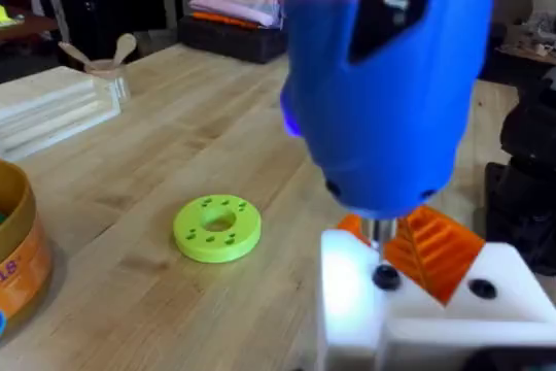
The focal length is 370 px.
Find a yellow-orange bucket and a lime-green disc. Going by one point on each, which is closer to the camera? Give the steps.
Yellow-orange bucket: at (7, 258), depth ≈ 26.1 cm
Lime-green disc: at (218, 228), depth ≈ 40.3 cm
Depths: 26.1 < 40.3
Closer: yellow-orange bucket
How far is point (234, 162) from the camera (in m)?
0.52
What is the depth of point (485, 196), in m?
0.50
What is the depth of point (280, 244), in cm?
39.8
